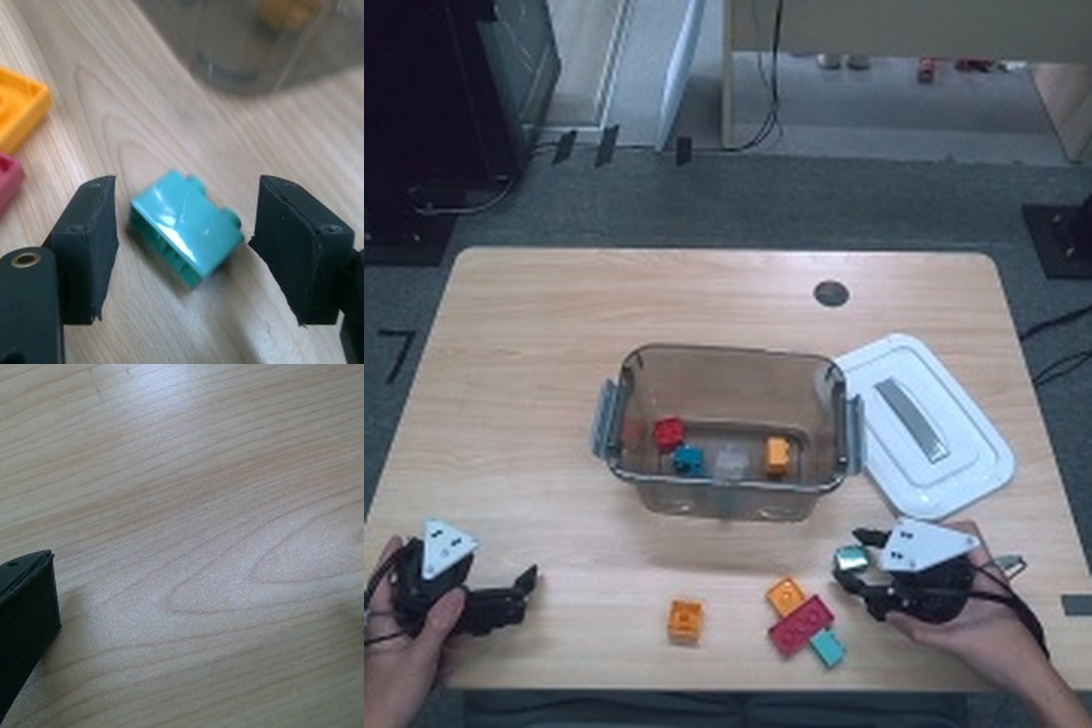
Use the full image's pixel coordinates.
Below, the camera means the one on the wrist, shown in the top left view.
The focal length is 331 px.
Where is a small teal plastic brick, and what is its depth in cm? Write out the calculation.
Location: (187, 226)
Opposite edges: (149, 187), (223, 261)
Span in pixels = √((223 - 149)² + (261 - 187)²) = 105 px
Physical span ≈ 2.8 cm
Distance = focal length · physical span / span in pixels = 331 · 2.8 / 105 = 8.8 cm
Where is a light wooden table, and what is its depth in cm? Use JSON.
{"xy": [325, 120], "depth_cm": 14.9}
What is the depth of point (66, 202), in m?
0.11
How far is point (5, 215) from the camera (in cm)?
11.0
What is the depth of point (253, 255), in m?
0.11
